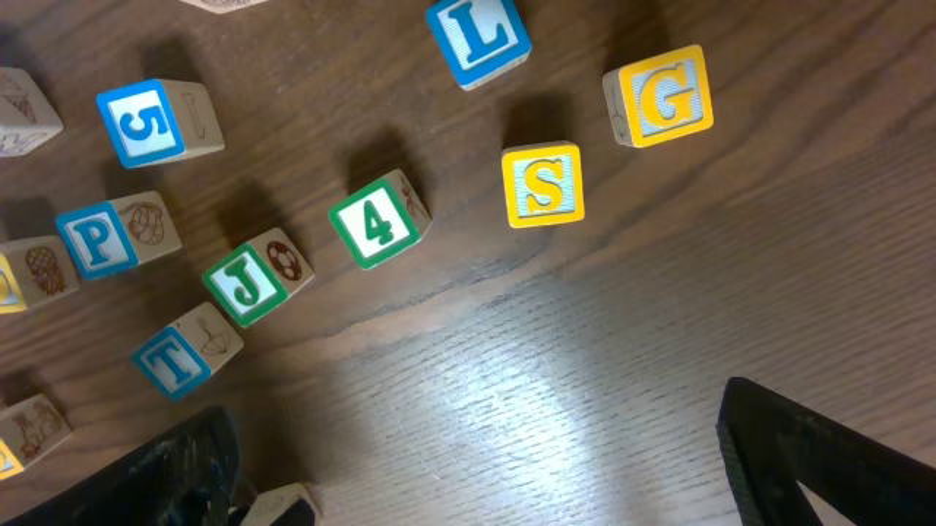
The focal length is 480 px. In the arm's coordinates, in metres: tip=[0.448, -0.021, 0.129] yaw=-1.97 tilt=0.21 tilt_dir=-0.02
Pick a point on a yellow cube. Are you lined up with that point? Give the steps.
Yellow cube: at (658, 95)
Where the gripper would land: (487, 266)
Error right in the picture ~ 0.063 m
Error up in the picture ~ 0.075 m
Picture right, in the arm's axes = (cos(yaw), sin(yaw)) = (cos(-1.97), sin(-1.97)) = (-0.389, -0.921)
Picture up, in the arm's axes = (-sin(yaw), cos(yaw)) = (0.921, -0.389)
Move = error right * picture right + error up * picture up = 0.063 * (-0.389, -0.921) + 0.075 * (0.921, -0.389) = (0.045, -0.087) m
New position = tip + move = (0.448, -0.021) + (0.045, -0.087) = (0.493, -0.108) m
Length of the move = sqrt(0.045**2 + (-0.087)**2) = 0.098 m
Lined up (within 0.02 m)? 0.098 >= 0.02, so no
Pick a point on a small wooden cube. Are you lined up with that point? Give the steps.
Small wooden cube: at (31, 123)
Where the gripper would land: (487, 266)
Error right in the picture ~ -0.202 m
Error up in the picture ~ 0.065 m
Picture right, in the arm's axes = (cos(yaw), sin(yaw)) = (cos(-1.97), sin(-1.97)) = (-0.389, -0.921)
Picture up, in the arm's axes = (-sin(yaw), cos(yaw)) = (0.921, -0.389)
Move = error right * picture right + error up * picture up = -0.202 * (-0.389, -0.921) + 0.065 * (0.921, -0.389) = (0.138, 0.161) m
New position = tip + move = (0.448, -0.021) + (0.138, 0.161) = (0.586, 0.140) m
Length of the move = sqrt(0.138**2 + 0.161**2) = 0.212 m
Lined up (within 0.02 m)? 0.212 >= 0.02, so no
